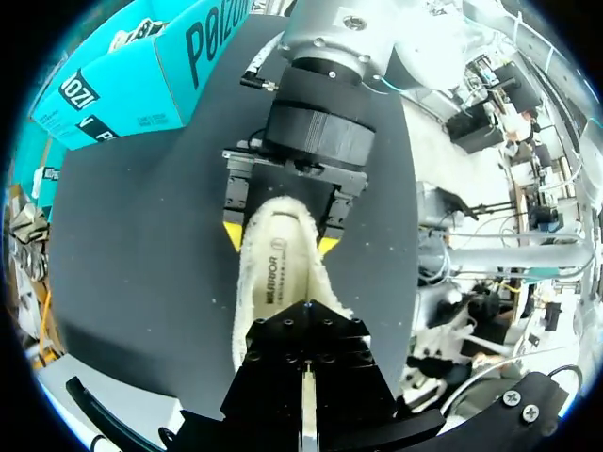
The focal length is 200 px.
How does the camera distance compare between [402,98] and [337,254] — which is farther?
[402,98]

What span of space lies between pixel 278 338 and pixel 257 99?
294 mm

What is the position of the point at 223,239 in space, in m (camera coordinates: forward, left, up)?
(0.212, 0.094, -0.010)

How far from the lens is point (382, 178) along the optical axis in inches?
11.41

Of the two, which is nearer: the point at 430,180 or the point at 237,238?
the point at 237,238

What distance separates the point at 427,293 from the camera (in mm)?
852

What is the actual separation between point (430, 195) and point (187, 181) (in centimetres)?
106.2

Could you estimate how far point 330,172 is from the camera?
0.532 ft

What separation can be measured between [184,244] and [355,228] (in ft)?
0.714

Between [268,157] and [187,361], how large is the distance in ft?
0.849

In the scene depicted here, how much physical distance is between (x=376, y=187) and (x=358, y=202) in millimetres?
44

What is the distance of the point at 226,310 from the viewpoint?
0.204m

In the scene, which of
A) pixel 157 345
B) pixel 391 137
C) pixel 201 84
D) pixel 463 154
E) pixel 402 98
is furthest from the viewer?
pixel 463 154

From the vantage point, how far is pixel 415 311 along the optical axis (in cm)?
81.8

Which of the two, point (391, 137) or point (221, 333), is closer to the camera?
point (221, 333)

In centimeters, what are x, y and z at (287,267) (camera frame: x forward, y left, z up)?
(20.8, 2.0, -3.9)

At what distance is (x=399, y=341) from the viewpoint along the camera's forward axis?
277 mm

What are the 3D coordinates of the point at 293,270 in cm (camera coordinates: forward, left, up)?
(21.0, 1.4, -4.2)

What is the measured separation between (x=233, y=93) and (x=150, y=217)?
206 mm

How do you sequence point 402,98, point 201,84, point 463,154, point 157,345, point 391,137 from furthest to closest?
point 463,154 → point 402,98 → point 391,137 → point 201,84 → point 157,345

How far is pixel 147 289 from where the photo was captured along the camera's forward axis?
17.5cm

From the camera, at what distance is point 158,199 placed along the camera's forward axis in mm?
190

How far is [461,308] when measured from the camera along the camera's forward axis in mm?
717
